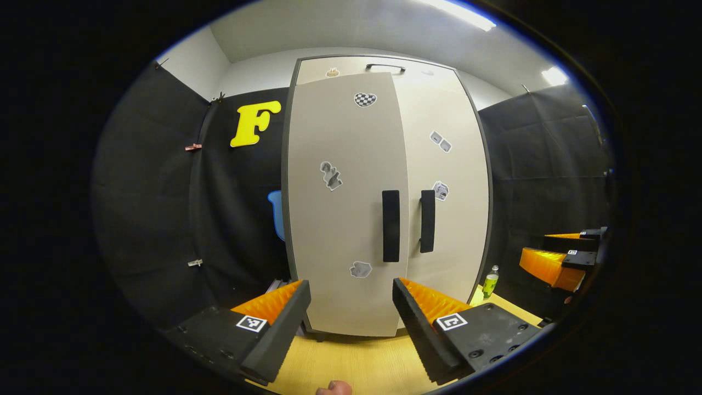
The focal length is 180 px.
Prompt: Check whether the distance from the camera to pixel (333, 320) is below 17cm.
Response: No

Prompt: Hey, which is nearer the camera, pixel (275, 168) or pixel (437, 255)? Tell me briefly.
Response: Should be pixel (437, 255).

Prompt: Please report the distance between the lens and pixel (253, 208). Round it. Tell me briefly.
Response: Somewhere near 82cm.

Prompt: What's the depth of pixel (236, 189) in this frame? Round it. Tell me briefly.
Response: 80cm from the camera.

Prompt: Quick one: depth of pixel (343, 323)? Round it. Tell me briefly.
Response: It's 37cm away.

